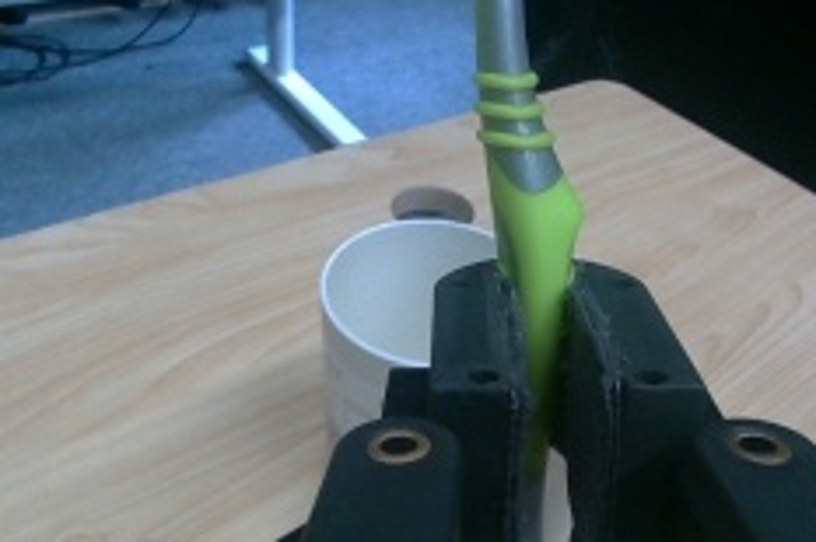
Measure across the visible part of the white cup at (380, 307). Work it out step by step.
Actual size ≈ 7.3 cm
Opposite edges: (328, 393), (434, 221)
Size in pixels = √((434 - 328)² + (393 - 221)²) = 202 px
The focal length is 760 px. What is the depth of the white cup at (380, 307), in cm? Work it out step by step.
Distance from the camera = focal length × actual size / size in pixels = 760 × 7.3 / 202 = 27.5 cm
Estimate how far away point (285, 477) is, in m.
0.305
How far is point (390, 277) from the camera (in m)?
0.283
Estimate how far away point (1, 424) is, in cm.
30.5
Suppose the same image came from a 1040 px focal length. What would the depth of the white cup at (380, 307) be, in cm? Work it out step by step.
Distance from the camera = focal length × actual size / size in pixels = 1040 × 7.3 / 202 = 37.6 cm
